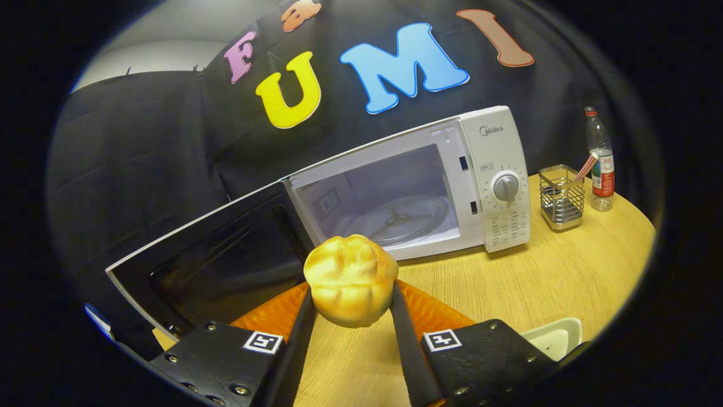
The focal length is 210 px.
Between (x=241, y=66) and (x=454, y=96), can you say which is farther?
(x=241, y=66)

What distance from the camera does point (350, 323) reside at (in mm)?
111

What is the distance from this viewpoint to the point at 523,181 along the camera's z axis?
233mm

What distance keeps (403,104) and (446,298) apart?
1.896 ft

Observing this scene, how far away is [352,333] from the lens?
0.815 feet

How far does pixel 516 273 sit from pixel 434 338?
267 millimetres

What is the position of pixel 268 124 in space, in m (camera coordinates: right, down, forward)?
(-0.376, -0.370, 0.743)

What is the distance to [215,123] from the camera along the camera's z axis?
32.12 inches

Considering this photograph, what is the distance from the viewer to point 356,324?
112mm

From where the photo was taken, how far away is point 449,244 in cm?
34.4

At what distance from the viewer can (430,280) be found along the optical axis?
0.997ft

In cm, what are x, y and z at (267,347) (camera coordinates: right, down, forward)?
(-3.4, 6.3, 5.5)

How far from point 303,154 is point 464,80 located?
625mm

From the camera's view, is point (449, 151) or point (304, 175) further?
point (304, 175)

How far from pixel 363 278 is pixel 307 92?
2.490 feet

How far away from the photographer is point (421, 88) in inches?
20.20

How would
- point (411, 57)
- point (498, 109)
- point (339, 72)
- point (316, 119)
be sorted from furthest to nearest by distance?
point (316, 119) > point (339, 72) > point (411, 57) > point (498, 109)

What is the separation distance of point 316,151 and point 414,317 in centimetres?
72.0

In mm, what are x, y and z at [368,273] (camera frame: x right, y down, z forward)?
(5, 51, 127)

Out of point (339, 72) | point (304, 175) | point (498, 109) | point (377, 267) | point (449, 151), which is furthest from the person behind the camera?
point (339, 72)

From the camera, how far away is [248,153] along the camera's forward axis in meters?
0.818

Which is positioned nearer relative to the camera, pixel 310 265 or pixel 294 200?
pixel 310 265

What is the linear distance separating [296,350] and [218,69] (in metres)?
1.359
